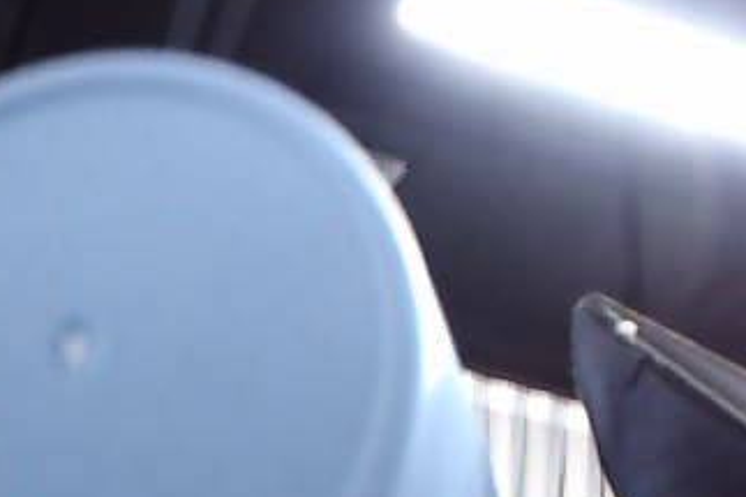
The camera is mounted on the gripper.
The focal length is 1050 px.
left or right the pale cup at (68, 354) = Left
the pale cup at (68, 354) camera depth = 7.7 centimetres
